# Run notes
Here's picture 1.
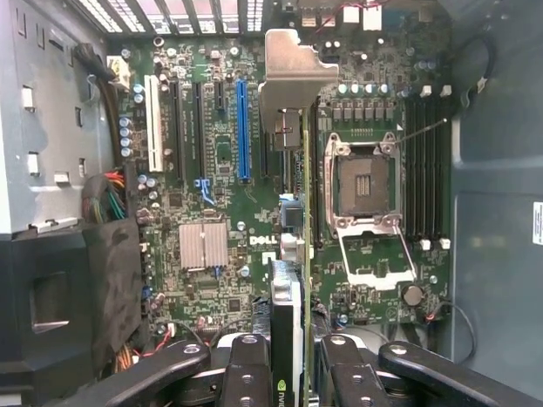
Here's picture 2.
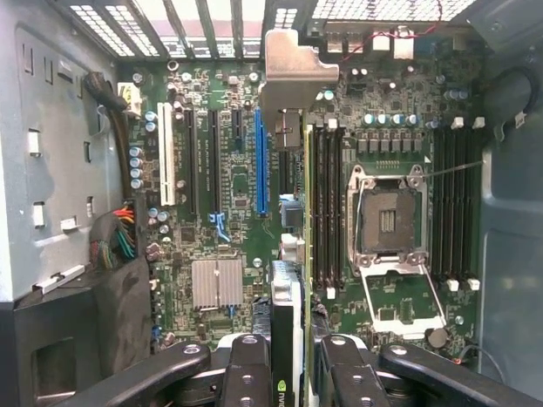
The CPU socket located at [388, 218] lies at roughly 0.32 m from the camera.
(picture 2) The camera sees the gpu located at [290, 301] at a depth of 0.12 m.
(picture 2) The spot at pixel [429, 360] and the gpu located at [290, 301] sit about 0.05 m from each other.
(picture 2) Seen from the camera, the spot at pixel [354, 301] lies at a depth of 0.32 m.
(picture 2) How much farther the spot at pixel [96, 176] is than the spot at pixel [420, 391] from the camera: 0.16 m.
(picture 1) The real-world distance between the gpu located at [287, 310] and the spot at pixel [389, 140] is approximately 0.26 m.
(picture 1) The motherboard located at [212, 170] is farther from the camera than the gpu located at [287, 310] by 0.21 m.
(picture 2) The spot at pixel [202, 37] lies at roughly 0.25 m from the camera.
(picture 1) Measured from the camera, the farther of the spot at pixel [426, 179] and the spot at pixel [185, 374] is the spot at pixel [426, 179].
